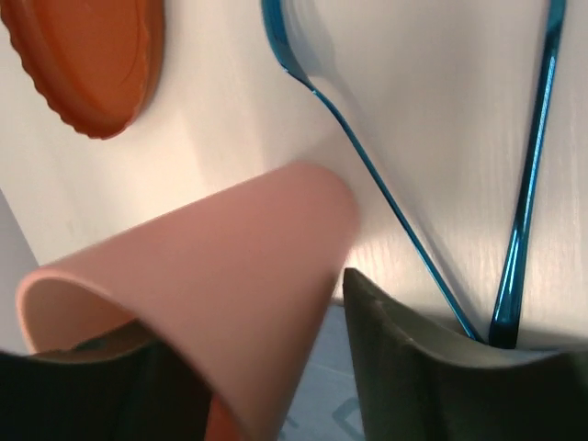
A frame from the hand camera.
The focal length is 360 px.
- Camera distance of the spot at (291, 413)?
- Roughly 29.1 cm.
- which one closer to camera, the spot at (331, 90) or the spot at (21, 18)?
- the spot at (331, 90)
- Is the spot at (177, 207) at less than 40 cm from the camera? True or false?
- True.
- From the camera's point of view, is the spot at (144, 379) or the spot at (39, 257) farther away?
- Probably the spot at (39, 257).
